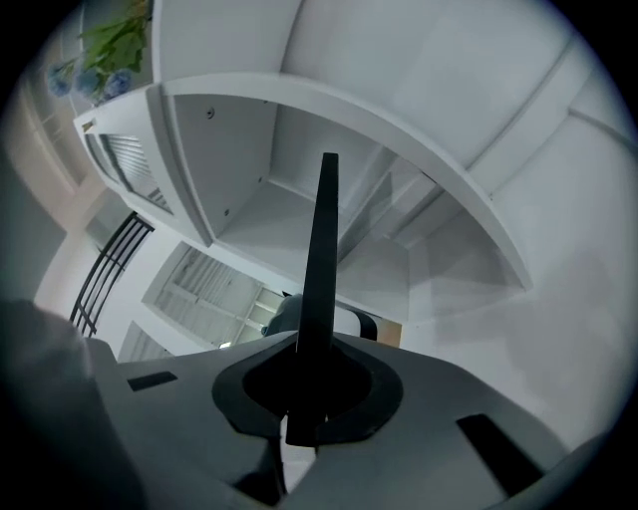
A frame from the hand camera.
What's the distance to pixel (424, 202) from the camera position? 32.1 cm
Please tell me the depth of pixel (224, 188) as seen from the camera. 23.5 cm
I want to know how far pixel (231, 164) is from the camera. 21.9 cm
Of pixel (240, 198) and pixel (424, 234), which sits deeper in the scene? Pixel (424, 234)
